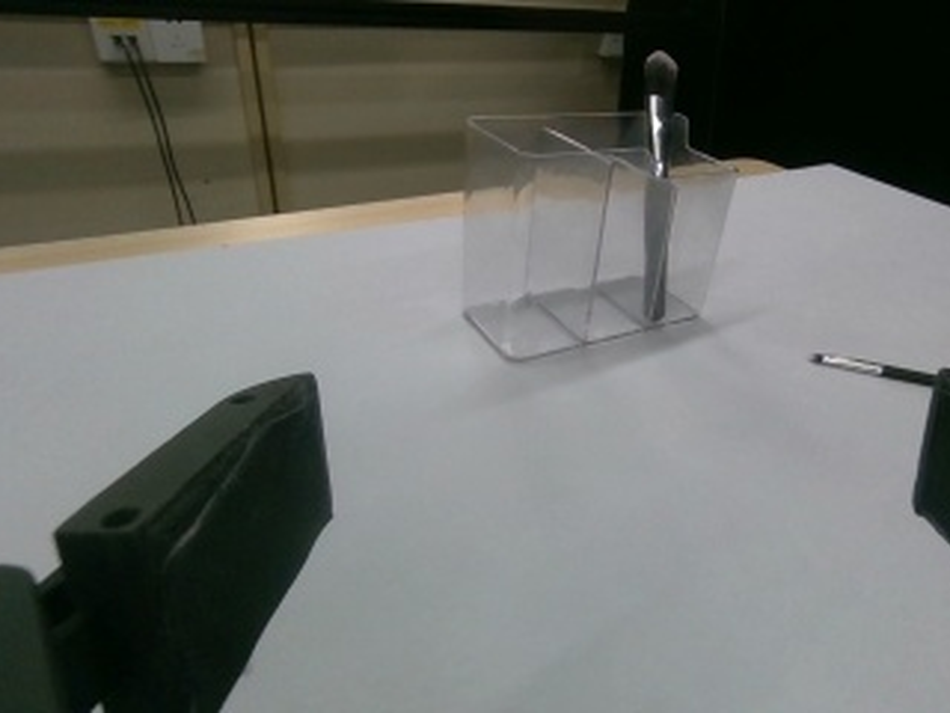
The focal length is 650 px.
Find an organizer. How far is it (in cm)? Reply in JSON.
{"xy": [592, 236], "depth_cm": 29.2}
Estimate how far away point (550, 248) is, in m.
0.283
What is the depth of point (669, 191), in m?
0.303
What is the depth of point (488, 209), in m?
0.289
